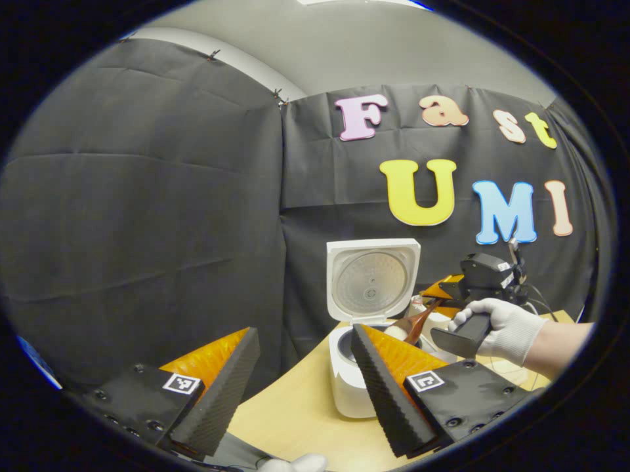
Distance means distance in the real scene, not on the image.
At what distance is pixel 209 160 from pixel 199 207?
0.23 meters

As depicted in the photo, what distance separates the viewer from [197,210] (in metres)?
0.67

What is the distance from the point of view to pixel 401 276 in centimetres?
56.0

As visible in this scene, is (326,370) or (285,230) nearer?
(326,370)

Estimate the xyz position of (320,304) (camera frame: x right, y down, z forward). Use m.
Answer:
(0.033, 0.412, 1.057)

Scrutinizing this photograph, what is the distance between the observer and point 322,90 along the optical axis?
253.1 centimetres

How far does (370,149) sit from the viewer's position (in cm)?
96.9

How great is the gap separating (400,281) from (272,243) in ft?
2.21

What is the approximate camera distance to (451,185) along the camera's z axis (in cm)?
79.3

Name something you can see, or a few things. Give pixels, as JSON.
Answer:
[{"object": "worktop", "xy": [296, 413]}]

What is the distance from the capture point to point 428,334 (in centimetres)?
54.3

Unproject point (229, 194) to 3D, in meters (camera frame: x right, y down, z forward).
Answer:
(-0.355, -0.199, 0.806)

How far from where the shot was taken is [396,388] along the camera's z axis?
0.06m

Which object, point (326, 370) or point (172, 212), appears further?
point (172, 212)

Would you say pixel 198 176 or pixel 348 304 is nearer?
pixel 348 304

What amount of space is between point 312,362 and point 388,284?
34.5cm

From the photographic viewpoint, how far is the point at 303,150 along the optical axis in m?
1.11

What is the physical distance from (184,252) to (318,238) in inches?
25.49
